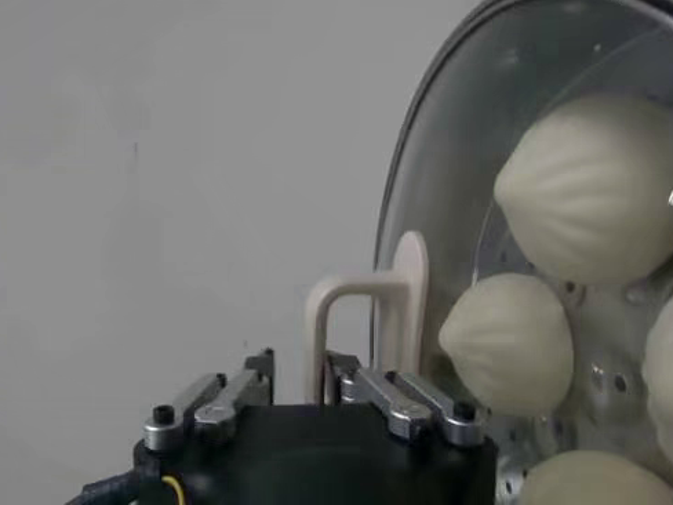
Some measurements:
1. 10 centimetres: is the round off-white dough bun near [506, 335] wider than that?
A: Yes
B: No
B
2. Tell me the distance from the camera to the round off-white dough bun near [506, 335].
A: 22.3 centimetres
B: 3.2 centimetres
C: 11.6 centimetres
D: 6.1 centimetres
A
